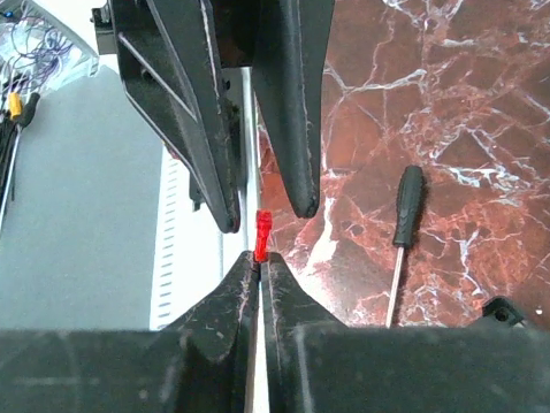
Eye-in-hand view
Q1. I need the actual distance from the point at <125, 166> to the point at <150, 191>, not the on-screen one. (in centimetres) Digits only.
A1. 7.5

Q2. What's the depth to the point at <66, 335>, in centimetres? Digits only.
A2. 3.3

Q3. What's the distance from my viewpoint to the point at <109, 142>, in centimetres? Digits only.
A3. 64.0

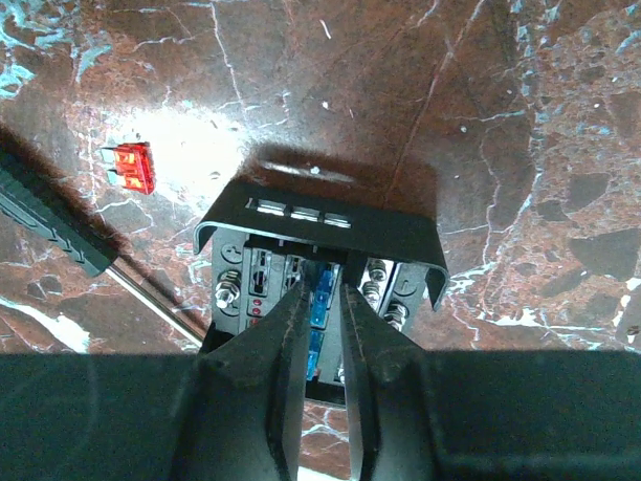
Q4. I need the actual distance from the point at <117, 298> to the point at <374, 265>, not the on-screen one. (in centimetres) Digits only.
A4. 13.6

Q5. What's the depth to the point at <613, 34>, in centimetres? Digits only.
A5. 12.1

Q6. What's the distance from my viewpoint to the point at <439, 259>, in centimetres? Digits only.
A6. 13.8

